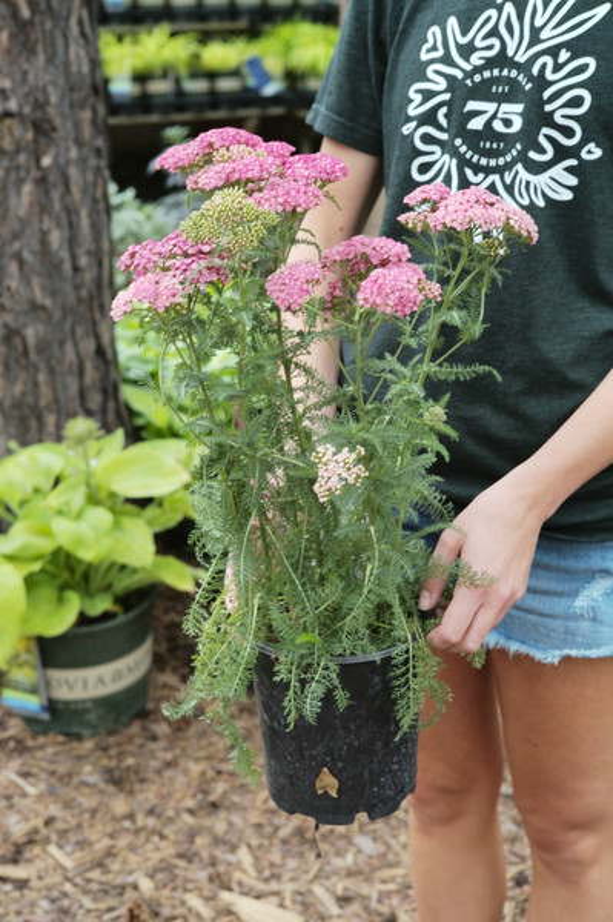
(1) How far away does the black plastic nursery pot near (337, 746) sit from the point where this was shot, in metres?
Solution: About 1.41 m.
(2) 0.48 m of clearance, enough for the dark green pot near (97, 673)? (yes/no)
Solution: Yes.
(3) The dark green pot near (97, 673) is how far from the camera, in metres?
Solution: About 2.38 m.
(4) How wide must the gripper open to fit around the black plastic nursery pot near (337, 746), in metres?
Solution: About 0.18 m.
